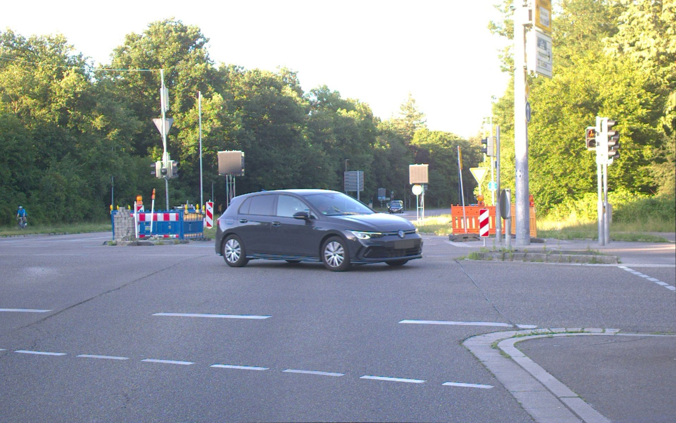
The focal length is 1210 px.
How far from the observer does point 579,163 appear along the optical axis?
59.5m

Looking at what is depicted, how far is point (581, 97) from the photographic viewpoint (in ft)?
197

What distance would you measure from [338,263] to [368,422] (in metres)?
13.2

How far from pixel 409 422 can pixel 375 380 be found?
159 centimetres

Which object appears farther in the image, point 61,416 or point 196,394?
point 196,394

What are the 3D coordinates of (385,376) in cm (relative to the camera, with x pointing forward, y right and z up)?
(971, 40, -135)

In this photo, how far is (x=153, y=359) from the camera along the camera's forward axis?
10.8 m

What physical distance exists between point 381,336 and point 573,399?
3748mm

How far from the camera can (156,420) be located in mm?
7916

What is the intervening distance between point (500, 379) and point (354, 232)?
11567 mm

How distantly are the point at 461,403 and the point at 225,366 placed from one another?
2.56 m

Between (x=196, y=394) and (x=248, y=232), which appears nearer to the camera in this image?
(x=196, y=394)

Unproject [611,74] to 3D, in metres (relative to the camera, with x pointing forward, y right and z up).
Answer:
(62.94, 14.37, 6.89)

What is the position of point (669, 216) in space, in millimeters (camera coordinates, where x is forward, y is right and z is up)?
(48811, 13518, -363)

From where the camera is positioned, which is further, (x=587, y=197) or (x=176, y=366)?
(x=587, y=197)

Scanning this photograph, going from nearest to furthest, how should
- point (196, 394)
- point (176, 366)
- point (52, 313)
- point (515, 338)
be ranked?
point (196, 394) < point (176, 366) < point (515, 338) < point (52, 313)

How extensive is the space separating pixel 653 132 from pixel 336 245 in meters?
45.5

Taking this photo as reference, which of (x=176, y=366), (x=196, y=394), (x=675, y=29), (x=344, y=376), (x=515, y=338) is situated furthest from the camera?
(x=675, y=29)

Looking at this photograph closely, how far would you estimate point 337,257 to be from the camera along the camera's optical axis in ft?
69.1

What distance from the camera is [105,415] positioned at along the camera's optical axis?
26.6 feet

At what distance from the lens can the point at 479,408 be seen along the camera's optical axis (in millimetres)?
8388

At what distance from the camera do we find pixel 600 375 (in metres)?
9.78

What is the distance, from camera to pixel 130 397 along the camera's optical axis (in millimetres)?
8785
